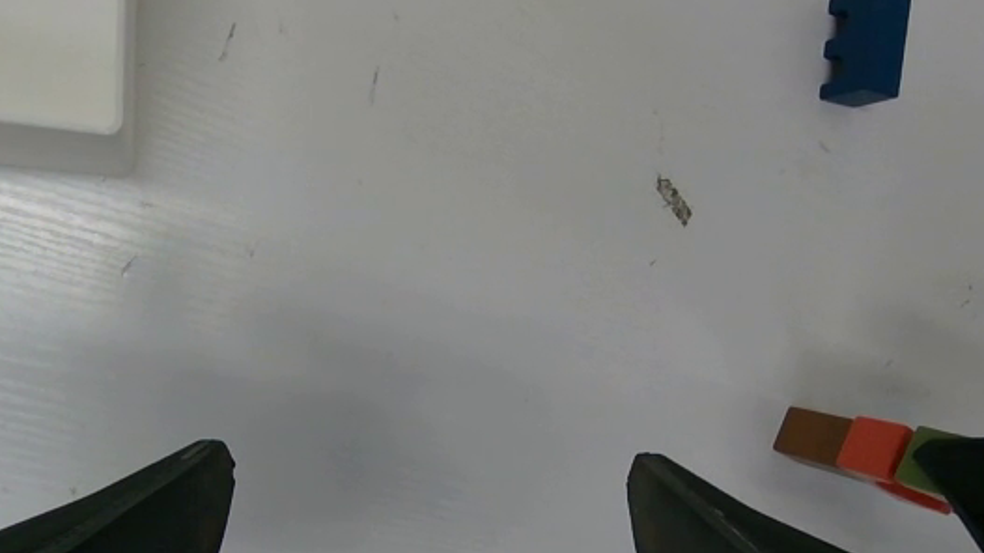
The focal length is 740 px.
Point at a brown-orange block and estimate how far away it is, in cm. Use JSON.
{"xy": [876, 443], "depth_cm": 37.6}
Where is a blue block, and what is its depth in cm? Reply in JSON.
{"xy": [872, 10], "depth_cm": 40.2}
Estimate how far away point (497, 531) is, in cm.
38.7
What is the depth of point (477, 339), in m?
0.367
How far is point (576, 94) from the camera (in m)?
0.370
